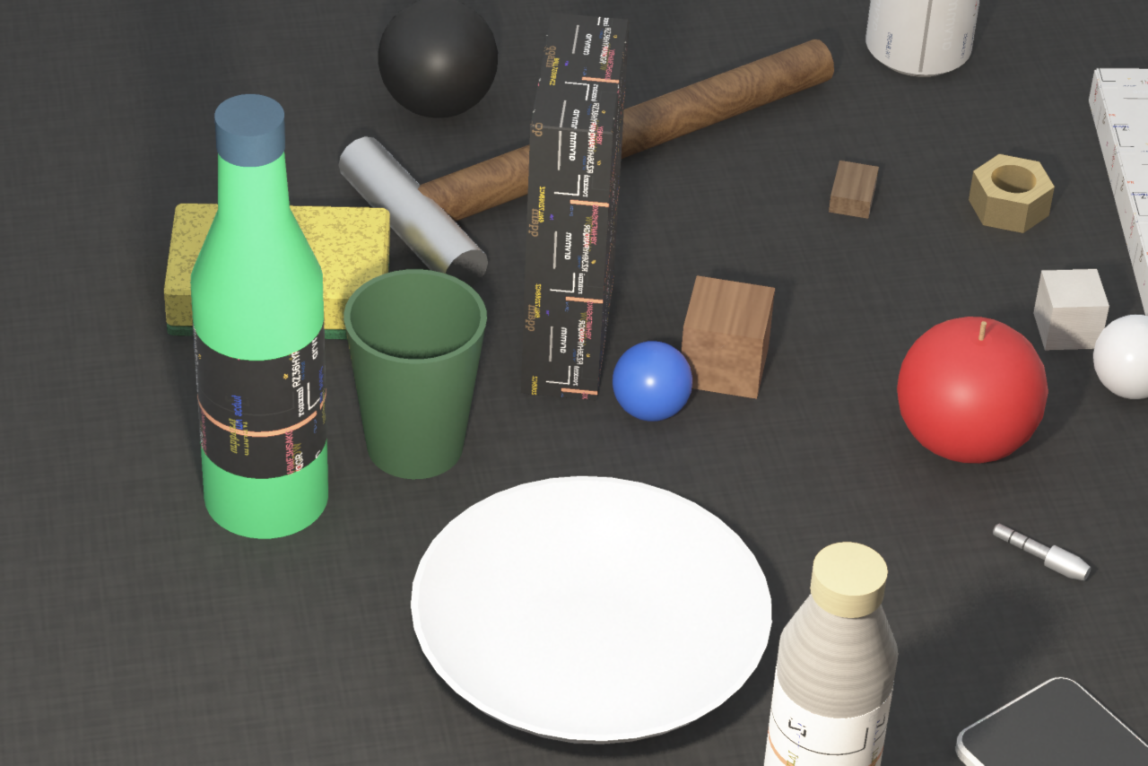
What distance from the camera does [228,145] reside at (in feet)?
4.221

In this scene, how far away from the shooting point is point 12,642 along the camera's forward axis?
53.94 inches

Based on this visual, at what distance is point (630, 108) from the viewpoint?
164.6cm

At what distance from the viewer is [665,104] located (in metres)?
1.647

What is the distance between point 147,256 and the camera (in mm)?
1575

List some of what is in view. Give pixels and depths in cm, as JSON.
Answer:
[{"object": "block", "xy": [853, 189], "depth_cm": 162.0}, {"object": "nut", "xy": [1011, 193], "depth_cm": 160.9}]

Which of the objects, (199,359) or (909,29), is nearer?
(199,359)

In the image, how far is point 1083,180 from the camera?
5.421 feet

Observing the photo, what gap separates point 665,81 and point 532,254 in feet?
0.961

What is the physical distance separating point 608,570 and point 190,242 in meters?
0.297

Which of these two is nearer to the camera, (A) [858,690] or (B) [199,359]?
(A) [858,690]

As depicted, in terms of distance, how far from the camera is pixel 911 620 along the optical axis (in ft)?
4.600

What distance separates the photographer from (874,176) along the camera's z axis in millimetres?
1630

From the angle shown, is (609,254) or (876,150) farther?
(876,150)

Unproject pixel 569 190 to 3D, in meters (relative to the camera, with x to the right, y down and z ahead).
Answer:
(-0.002, -0.091, 1.415)

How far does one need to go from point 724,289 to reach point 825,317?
0.075 meters

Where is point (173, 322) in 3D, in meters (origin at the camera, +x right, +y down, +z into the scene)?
(-0.204, -0.031, 1.522)

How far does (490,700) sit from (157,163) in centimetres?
44.0
